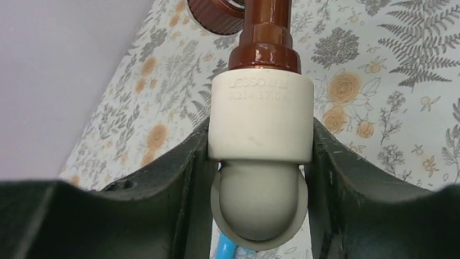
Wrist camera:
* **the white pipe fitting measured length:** 61 mm.
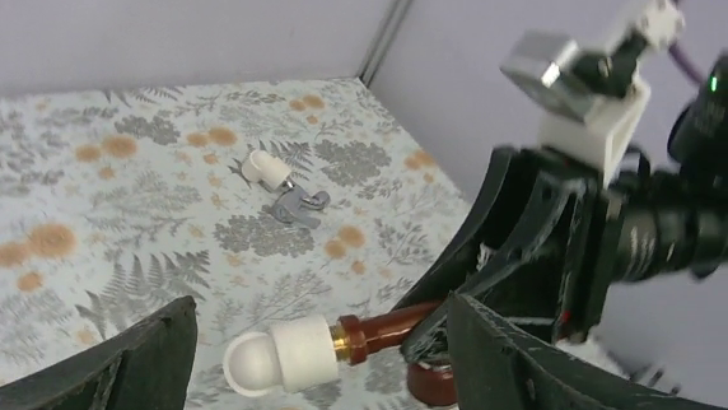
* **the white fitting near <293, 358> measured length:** 58 mm.
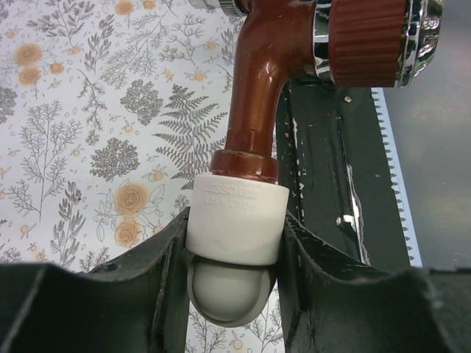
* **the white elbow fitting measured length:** 55 mm.
